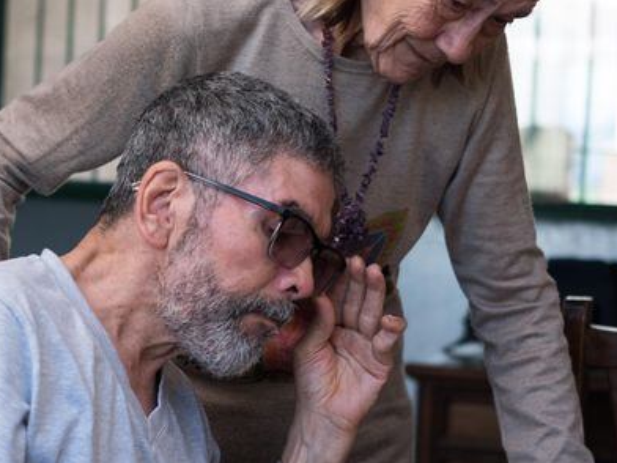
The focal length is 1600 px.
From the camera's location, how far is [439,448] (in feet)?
12.5

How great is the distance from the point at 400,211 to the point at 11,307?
68cm

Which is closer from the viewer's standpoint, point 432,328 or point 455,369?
point 455,369

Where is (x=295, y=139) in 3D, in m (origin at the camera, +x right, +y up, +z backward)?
(-0.01, 0.09, -1.53)

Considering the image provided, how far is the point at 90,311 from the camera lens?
148 centimetres

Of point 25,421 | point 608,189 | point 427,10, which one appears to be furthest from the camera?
point 608,189

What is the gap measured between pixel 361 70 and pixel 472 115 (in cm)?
17

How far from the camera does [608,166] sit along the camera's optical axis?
4.52 meters

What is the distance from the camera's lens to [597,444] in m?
3.51

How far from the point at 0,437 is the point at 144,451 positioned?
8.4 inches

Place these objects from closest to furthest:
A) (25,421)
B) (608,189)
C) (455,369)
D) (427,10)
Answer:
1. (25,421)
2. (427,10)
3. (455,369)
4. (608,189)

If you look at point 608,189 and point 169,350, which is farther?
point 608,189

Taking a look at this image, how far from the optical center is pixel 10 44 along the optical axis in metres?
4.80

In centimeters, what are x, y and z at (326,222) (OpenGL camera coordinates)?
(2, 1, -157)

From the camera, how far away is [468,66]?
6.27ft

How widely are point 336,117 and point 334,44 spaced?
84 millimetres

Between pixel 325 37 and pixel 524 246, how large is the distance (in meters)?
0.37

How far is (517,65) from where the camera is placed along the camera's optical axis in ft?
15.0

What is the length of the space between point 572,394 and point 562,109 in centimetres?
271

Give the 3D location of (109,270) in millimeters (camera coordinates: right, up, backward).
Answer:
(-191, -37, -1521)

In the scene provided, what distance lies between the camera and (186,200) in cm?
151

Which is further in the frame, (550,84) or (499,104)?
(550,84)

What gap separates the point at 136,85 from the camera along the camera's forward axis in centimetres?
180
